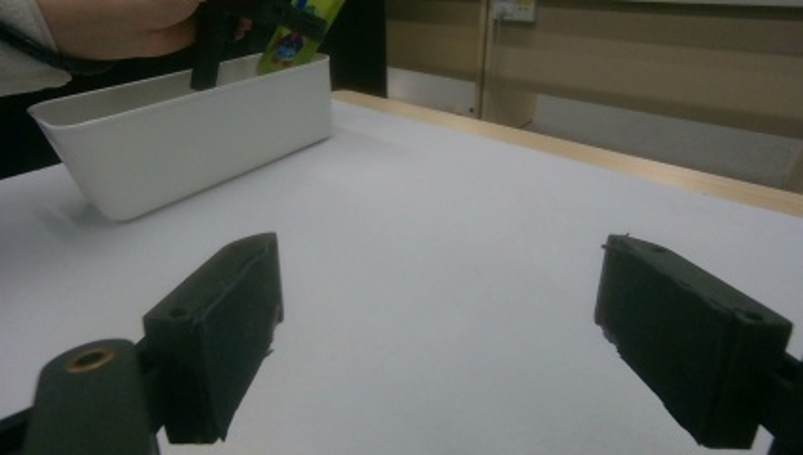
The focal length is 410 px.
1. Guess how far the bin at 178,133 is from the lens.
roughly 37cm
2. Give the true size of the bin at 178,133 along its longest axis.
roughly 26cm
